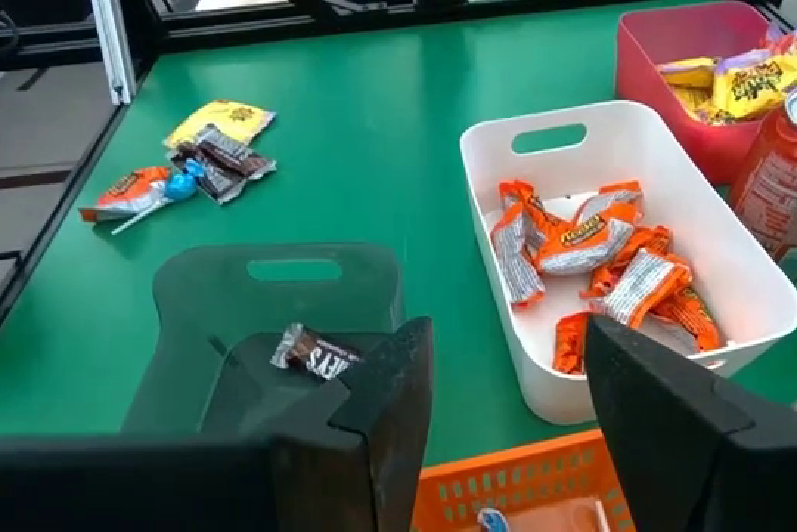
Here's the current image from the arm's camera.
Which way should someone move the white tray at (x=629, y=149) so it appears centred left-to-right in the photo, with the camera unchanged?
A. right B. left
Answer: B
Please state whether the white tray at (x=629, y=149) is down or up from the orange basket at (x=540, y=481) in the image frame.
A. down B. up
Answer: B
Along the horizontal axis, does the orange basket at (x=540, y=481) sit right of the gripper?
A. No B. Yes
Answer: B
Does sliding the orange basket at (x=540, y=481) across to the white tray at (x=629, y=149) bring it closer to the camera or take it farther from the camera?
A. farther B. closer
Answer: A
